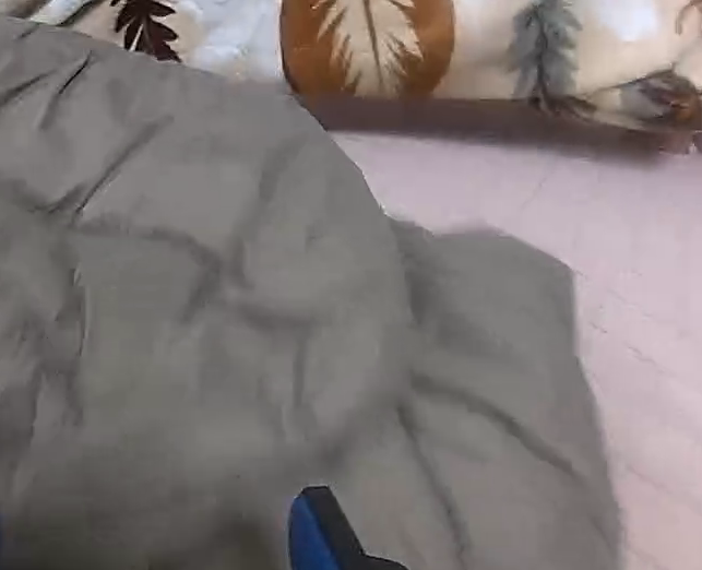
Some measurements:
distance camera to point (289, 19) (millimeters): 402
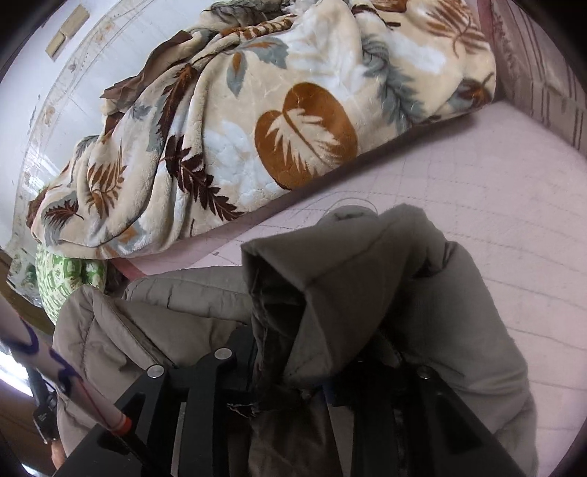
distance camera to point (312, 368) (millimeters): 66
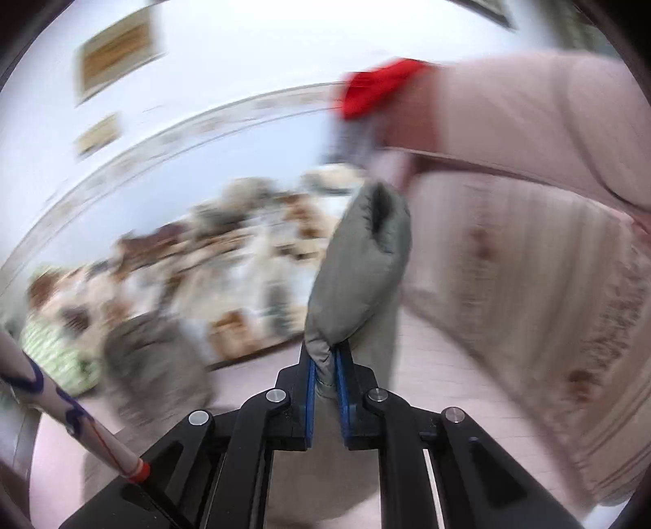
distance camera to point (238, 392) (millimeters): 475
